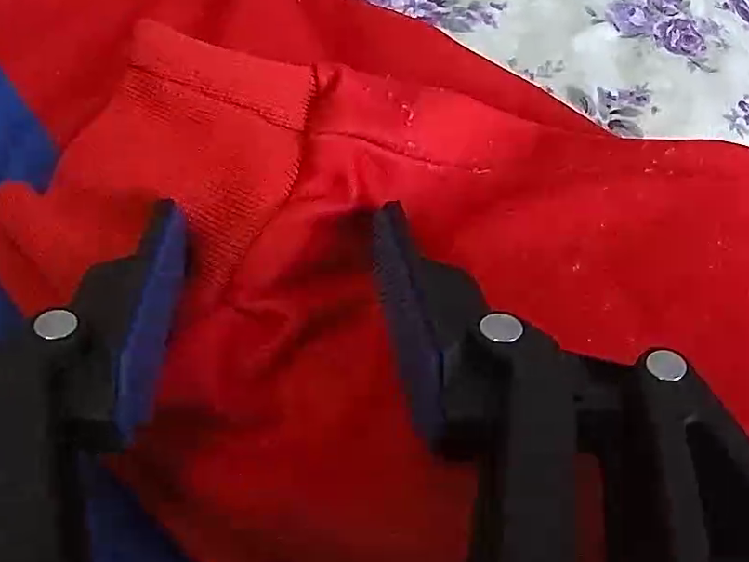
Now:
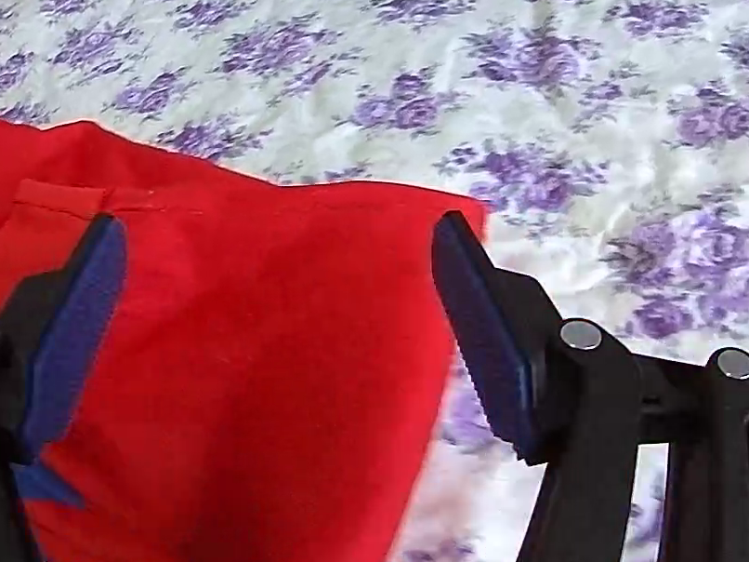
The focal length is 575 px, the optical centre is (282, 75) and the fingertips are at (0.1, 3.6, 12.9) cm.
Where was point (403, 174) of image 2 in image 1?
[700, 119]
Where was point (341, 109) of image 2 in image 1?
[591, 1]
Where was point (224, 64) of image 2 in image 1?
out of view
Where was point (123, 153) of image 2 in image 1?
out of view
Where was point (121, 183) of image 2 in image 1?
[307, 48]
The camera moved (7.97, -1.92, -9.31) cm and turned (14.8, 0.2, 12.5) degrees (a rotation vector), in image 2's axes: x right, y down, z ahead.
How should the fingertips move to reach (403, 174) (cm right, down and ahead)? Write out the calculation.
Match in image 1: (700, 119)
Lens distortion: too large to triangulate
Estimated depth ~ 23.4 cm
Right of the camera ~ 5.1 cm
Down from the camera ~ 4.1 cm
From the fingertips = (right, down, depth) - fingertips = (5.1, 4.1, 23.4) - (0.1, 3.6, 12.9) = (5.0, 0.5, 10.5) cm
Between the fingers? no
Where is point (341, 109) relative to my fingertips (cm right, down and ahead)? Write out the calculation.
Match in image 1: (591, 1)
Lens distortion: too large to triangulate
Estimated depth ~ 28.6 cm
Right of the camera = (x - centre x) * depth / focal length = (341 - 282) * 28.6 / 575 = 2.9 cm
Down from the camera = (y - centre y) * depth / focal length = (109 - 75) * 28.6 / 575 = 1.7 cm
From the fingertips = (right, down, depth) - fingertips = (2.9, 1.7, 28.6) - (0.1, 3.6, 12.9) = (2.8, -1.9, 15.7) cm
Between the fingers? no
